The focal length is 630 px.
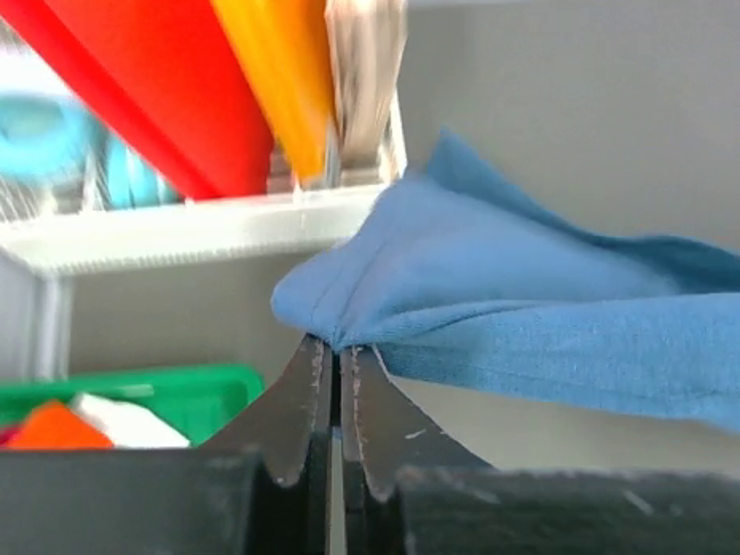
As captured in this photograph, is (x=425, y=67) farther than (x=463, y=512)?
Yes

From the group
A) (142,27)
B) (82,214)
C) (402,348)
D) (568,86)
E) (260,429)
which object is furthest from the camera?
(568,86)

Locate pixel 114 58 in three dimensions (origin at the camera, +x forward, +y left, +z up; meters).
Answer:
(0.325, 0.138, 0.118)

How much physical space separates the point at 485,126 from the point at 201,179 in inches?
10.72

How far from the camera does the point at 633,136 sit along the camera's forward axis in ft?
1.874

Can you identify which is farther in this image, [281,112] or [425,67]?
[425,67]

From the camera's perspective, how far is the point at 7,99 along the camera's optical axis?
1.371 feet

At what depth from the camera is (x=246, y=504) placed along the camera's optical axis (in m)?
0.037

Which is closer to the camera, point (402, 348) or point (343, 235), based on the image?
point (402, 348)

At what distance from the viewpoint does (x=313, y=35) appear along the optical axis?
415 millimetres

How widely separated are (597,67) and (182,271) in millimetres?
429

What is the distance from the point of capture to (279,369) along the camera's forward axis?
1.671ft

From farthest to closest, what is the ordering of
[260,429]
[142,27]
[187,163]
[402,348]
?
1. [187,163]
2. [142,27]
3. [402,348]
4. [260,429]

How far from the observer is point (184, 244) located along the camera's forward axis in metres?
0.515

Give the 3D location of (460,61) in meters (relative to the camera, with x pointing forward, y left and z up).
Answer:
(0.599, -0.086, 0.208)

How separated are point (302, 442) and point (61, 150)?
1.402 ft

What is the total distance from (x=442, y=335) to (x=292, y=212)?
0.356m

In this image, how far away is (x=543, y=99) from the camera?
0.585m

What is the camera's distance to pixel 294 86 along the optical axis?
1.210 feet

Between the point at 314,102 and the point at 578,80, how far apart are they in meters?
0.288

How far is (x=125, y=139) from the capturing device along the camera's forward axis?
37.2 cm

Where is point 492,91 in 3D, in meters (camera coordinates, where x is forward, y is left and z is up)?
(0.588, -0.114, 0.175)

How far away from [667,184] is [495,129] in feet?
0.513
